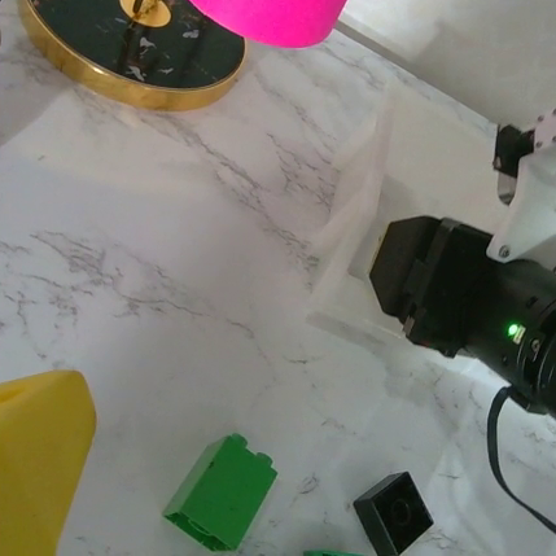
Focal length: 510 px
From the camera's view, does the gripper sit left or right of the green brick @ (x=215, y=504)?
right

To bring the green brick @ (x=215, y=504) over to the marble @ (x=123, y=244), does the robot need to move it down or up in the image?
up

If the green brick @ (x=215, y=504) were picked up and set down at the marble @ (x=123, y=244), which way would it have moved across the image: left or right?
left

